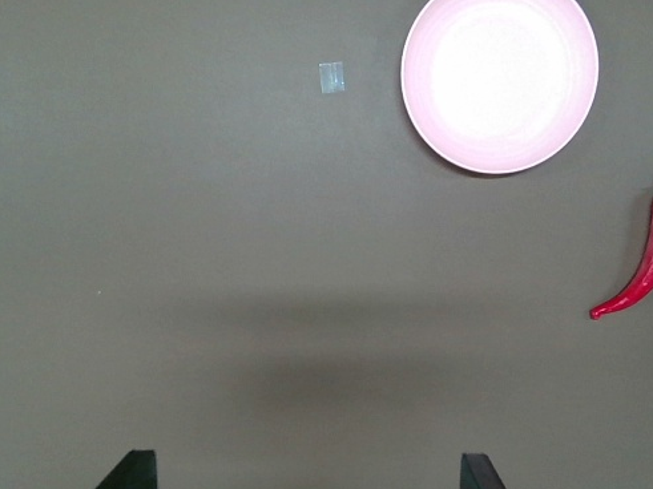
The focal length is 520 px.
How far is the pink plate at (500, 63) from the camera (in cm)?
52.0
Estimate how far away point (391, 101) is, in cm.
53.7
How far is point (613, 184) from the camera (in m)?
0.55
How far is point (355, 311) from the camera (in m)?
0.57
